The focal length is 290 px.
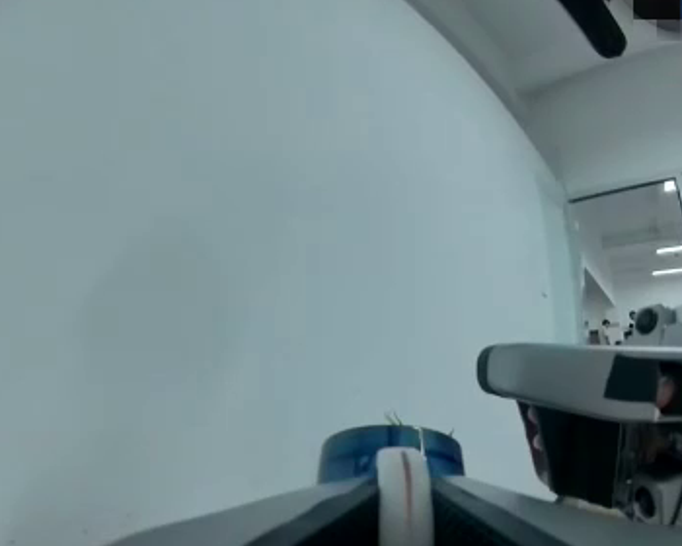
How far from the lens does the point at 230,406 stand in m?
0.354

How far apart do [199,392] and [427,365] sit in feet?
1.448

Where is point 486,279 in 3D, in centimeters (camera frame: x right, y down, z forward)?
(40.8, 0.8, 77.3)

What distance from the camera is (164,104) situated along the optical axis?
369 millimetres

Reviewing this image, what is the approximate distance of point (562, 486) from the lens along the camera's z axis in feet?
0.357

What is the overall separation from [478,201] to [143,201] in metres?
0.811

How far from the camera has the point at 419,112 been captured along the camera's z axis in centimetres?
73.4

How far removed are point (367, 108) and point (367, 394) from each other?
23.12 inches

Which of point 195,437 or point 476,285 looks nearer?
point 195,437

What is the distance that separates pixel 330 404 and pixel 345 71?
663 millimetres

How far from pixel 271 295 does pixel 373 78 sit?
0.557 metres

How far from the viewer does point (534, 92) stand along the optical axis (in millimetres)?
1086

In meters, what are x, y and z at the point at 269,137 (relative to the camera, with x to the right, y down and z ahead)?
(-0.115, -0.216, 0.468)

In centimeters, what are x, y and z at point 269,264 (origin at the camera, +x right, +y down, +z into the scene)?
(-10.2, -1.4, 43.1)

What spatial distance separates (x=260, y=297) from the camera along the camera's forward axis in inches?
16.24

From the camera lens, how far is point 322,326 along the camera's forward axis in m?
0.463

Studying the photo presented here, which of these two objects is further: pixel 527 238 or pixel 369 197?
pixel 527 238

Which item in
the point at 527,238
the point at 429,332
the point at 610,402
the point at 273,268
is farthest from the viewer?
the point at 527,238

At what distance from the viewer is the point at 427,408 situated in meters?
0.560

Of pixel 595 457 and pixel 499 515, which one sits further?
pixel 595 457

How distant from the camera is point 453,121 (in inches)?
32.53

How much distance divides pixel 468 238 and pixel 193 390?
0.713m

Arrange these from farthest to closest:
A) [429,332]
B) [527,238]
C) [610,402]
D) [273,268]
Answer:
1. [527,238]
2. [429,332]
3. [273,268]
4. [610,402]
